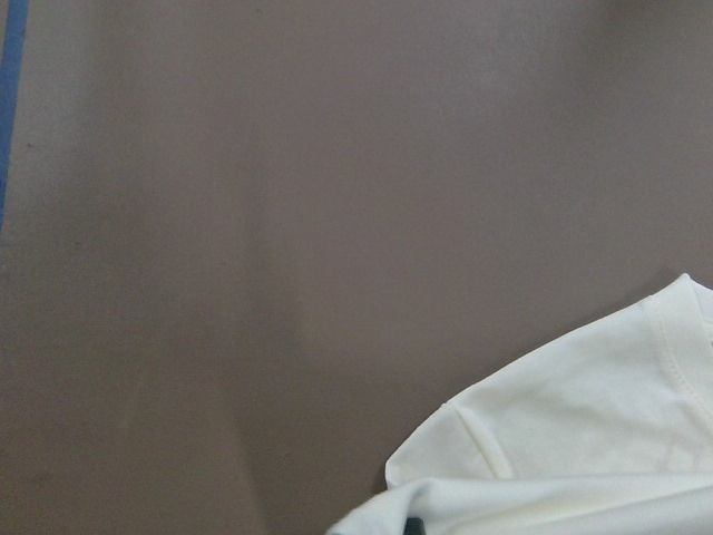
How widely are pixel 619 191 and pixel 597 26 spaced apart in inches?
3.77

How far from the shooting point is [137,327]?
0.233 m

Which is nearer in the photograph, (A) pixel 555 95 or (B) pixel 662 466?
(B) pixel 662 466

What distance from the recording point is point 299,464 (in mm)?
225

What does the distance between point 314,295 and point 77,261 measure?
11.0cm

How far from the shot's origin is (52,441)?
0.721ft

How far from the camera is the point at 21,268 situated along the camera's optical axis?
0.235 metres

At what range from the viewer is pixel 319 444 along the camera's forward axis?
0.227 metres

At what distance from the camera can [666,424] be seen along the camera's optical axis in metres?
0.236

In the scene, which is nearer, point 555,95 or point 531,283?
point 531,283

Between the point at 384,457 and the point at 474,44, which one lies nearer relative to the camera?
the point at 384,457

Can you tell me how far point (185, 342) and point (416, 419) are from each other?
4.29 inches

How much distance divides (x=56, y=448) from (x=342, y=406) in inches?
4.84

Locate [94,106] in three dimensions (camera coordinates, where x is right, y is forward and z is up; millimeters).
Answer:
(-129, 254, 80)

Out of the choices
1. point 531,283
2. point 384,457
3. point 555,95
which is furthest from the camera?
point 555,95

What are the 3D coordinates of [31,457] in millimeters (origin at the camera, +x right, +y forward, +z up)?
(-137, 218, -79)

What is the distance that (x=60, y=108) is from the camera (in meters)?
0.252

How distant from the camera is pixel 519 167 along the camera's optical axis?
0.262 meters

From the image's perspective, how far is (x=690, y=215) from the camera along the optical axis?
26.3cm

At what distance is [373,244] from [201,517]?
0.463 ft

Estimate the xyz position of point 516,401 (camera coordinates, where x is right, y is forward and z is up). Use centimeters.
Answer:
(7.3, 23.6, -6.0)

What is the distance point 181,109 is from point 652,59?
0.826ft

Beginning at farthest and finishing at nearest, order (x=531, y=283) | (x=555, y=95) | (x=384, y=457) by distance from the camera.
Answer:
(x=555, y=95) → (x=531, y=283) → (x=384, y=457)
